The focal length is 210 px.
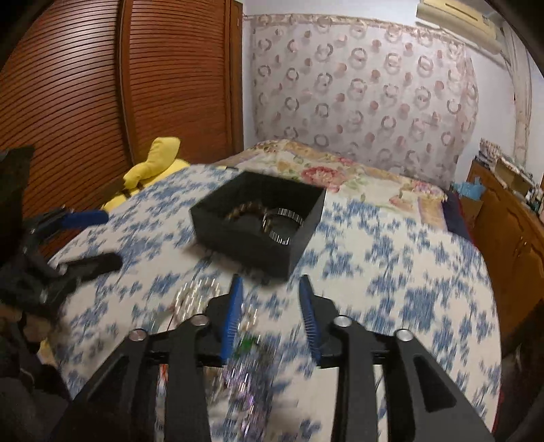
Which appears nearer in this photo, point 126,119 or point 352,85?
point 126,119

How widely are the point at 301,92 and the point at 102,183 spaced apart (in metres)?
1.882

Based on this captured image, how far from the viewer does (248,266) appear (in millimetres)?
236

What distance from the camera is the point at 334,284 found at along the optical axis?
21.7 centimetres

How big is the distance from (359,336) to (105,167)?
3.212ft

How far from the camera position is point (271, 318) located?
187mm

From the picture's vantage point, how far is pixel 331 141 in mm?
1910

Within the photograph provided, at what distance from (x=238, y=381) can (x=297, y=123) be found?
2.209m

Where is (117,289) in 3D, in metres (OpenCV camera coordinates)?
(-0.188, 0.074, 0.199)

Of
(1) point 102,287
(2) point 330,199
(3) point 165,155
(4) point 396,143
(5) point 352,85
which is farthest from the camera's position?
(4) point 396,143

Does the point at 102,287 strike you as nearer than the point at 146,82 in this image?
Yes

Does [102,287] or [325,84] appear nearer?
[102,287]

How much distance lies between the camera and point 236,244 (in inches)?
8.71

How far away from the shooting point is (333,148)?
1939 mm

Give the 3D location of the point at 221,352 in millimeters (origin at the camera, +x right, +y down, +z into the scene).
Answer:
(-18, 44, 65)

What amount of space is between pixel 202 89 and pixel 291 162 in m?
0.696

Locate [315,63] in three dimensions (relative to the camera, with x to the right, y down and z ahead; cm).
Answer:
(42.5, -158.2, 149.3)

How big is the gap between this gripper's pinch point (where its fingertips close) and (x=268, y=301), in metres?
0.081

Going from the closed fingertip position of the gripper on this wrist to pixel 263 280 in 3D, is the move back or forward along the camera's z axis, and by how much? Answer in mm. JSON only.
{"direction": "forward", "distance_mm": 94}

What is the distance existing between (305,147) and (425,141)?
47.66 inches

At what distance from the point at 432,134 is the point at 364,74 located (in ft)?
2.707

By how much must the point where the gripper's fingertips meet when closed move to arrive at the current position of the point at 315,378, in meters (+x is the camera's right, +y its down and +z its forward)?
(0.036, 0.087, 0.010)

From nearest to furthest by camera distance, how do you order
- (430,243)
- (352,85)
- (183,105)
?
1. (430,243)
2. (183,105)
3. (352,85)

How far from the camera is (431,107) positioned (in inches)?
47.59

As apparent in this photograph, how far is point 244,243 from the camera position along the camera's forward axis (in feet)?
0.700

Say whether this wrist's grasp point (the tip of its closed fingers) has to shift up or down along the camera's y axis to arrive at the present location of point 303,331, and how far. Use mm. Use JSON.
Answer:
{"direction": "down", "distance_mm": 57}

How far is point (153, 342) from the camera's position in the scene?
0.065 metres
